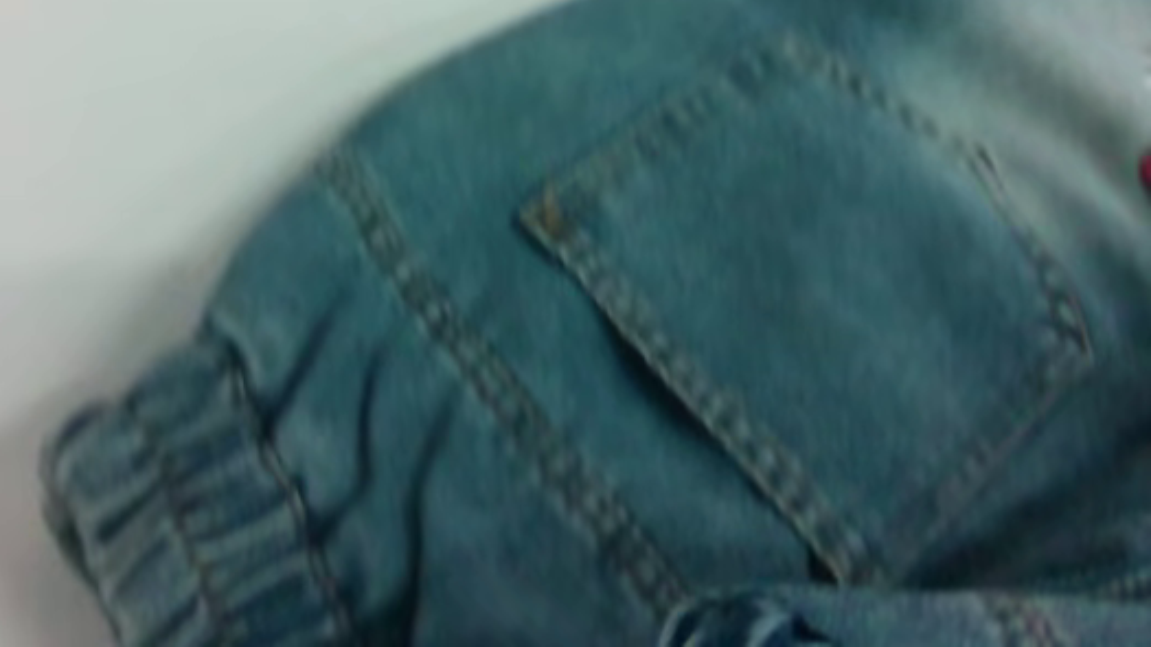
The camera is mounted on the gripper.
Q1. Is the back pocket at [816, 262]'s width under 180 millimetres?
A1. Yes.

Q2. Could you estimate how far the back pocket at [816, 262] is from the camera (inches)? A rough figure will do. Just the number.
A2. 14

